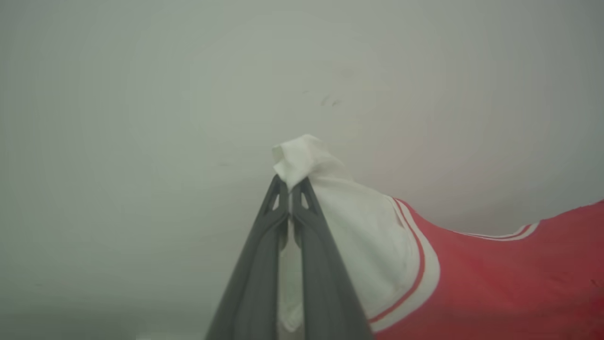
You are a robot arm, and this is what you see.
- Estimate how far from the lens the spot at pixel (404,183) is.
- Approx. 0.300 meters
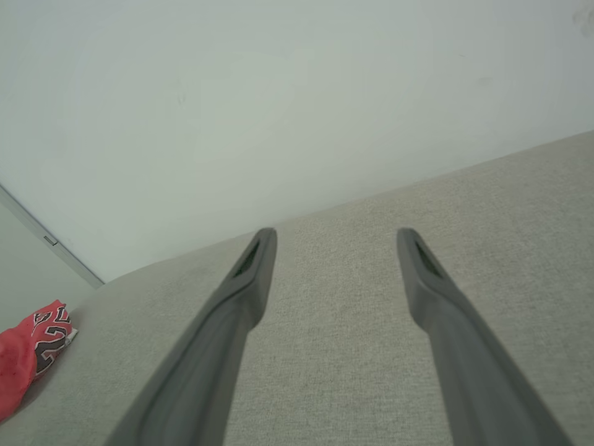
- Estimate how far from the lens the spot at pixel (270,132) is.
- Approx. 0.630 meters
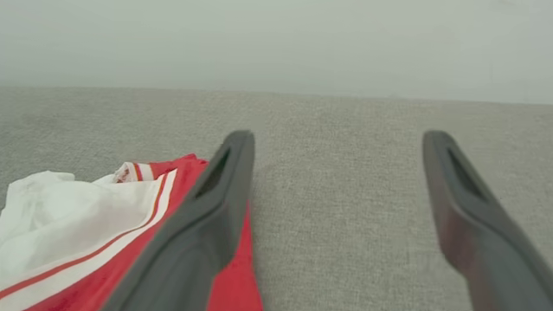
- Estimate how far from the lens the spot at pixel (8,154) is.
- Approx. 0.419 meters
